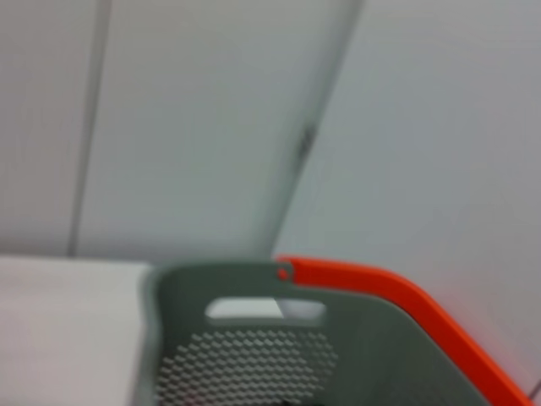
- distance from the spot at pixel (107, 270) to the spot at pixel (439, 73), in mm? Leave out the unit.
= 429
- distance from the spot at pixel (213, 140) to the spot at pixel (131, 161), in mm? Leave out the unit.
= 99
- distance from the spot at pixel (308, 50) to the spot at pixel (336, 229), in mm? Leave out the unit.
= 212
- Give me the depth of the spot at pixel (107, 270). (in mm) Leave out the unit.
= 618
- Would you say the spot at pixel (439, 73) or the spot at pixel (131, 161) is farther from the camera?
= spot at pixel (131, 161)
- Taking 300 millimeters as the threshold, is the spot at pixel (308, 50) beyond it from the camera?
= Yes
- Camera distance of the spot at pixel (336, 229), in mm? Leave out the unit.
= 608
